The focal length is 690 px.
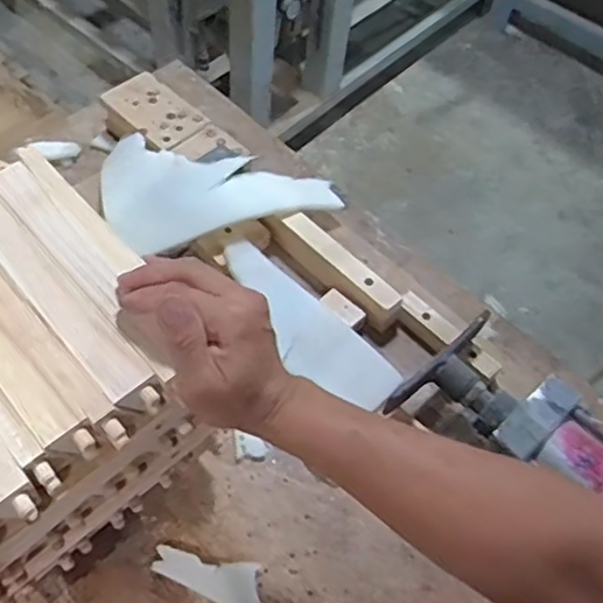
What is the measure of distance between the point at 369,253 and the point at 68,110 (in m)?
1.490

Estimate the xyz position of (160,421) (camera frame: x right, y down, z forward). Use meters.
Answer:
(-0.107, 0.090, 0.519)

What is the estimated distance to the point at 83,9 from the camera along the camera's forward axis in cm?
235.0

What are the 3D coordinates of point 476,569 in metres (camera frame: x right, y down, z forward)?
(0.108, 0.167, 0.457)

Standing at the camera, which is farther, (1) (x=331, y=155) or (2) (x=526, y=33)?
(2) (x=526, y=33)

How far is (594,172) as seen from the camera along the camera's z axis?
2.022 m

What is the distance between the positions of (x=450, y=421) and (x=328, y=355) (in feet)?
0.459

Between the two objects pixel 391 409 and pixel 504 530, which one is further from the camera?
pixel 391 409

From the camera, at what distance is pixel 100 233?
54.0 centimetres

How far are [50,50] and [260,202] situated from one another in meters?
1.774

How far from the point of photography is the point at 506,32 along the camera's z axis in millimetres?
2414

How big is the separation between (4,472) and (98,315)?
4.83 inches

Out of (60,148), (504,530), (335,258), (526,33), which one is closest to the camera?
(504,530)

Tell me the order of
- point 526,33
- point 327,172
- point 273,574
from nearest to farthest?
point 273,574, point 327,172, point 526,33

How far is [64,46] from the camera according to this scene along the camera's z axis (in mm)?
2215

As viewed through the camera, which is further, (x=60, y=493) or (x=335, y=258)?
(x=335, y=258)

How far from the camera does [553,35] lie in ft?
7.618

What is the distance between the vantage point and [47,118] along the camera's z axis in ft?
6.331

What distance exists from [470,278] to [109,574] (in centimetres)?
137.7

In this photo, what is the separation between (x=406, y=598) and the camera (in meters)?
0.644

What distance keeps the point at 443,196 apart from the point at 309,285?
1285 millimetres

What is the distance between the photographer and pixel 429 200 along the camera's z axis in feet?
6.555

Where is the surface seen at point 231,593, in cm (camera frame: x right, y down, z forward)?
(-6.3, 25.6, 62.7)
